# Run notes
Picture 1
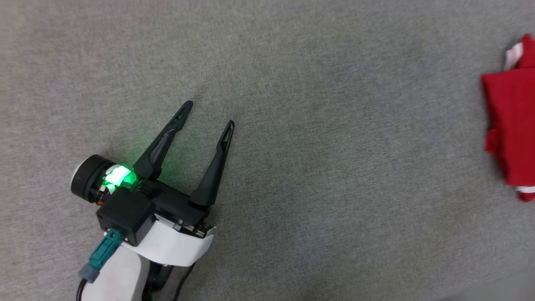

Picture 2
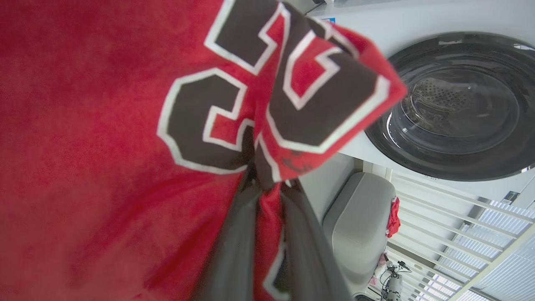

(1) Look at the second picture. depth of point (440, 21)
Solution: 17.1 inches
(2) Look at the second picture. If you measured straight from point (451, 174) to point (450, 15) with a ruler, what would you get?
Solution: 17.0 inches
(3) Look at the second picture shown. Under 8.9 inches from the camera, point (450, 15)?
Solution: No
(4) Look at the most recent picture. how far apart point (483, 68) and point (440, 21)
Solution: 5.6 inches
